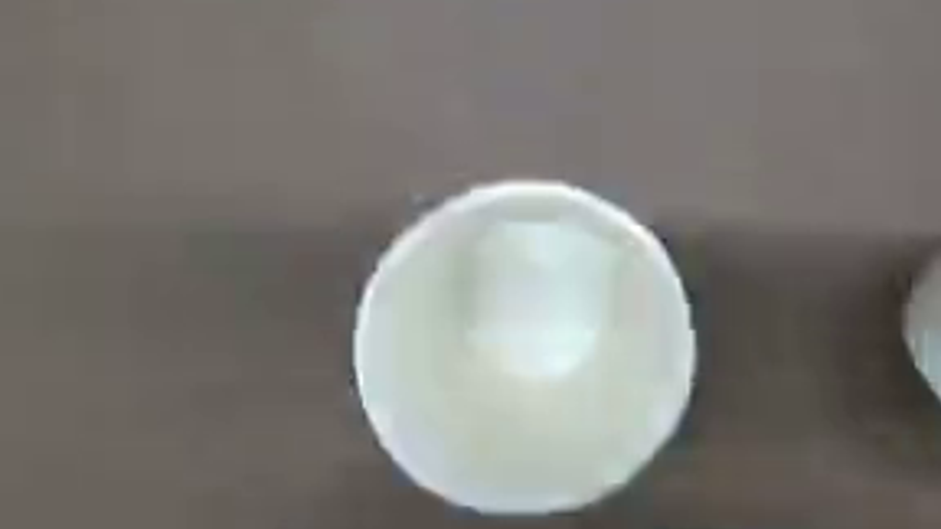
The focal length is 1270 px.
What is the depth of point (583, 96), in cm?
39.4
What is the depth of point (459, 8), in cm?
39.2
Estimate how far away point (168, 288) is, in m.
0.401
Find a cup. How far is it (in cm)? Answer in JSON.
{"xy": [524, 328], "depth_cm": 39.9}
